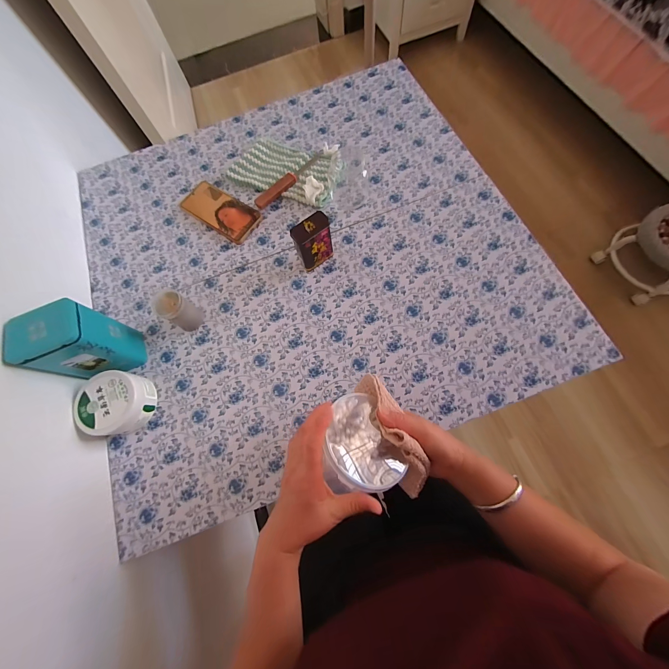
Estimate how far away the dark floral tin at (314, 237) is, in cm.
48.4
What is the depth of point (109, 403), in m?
0.415
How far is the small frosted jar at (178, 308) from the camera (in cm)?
46.6
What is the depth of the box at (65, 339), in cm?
42.7
